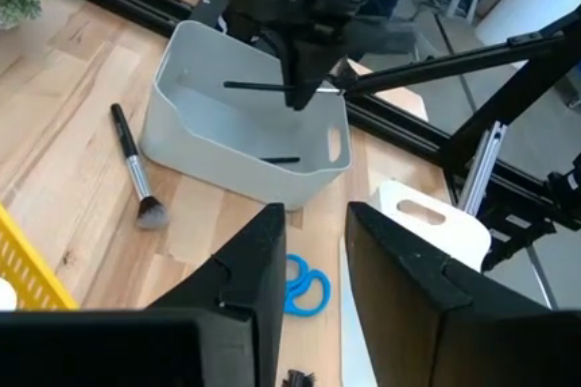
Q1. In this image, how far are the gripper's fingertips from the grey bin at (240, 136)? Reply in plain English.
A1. I estimate 38.3 centimetres.

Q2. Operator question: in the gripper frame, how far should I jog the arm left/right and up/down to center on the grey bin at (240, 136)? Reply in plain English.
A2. Go 5.7 centimetres left and 9.9 centimetres down.

